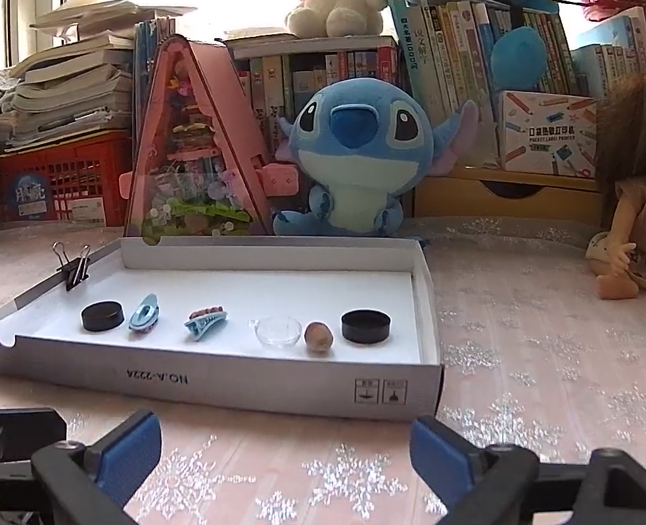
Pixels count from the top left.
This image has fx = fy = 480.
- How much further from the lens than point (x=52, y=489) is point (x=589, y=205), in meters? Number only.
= 0.454
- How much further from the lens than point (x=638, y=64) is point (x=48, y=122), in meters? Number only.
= 0.134
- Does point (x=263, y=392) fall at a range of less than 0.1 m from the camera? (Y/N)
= N.
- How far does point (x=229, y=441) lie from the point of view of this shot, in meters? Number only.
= 0.231
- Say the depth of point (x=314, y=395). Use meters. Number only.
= 0.245
